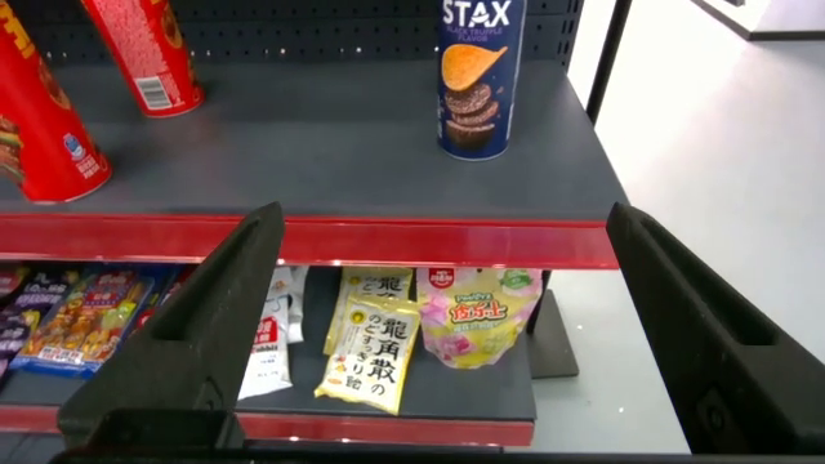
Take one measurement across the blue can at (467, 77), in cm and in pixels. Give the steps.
Actual size ≈ 6.4 cm
Endpoints: (438, 75), (516, 81)
Size in pixels = √((516 − 438)² + (81 − 75)²) = 78 px
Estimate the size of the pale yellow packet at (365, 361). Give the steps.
Actual size ≈ 18.8 cm
Endpoints: (356, 402), (381, 298)
Size in pixels = √((381 − 356)² + (402 − 298)²) = 107 px
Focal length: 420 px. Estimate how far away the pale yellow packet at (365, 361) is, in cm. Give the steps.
Depth = focal length × actual size / size in pixels = 420 × 18.8 / 107 = 73.8 cm
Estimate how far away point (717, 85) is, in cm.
233.7
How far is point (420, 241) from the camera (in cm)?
33.8
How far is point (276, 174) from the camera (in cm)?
37.3
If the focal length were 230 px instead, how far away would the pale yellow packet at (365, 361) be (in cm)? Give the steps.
Depth = focal length × actual size / size in pixels = 230 × 18.8 / 107 = 40.4 cm
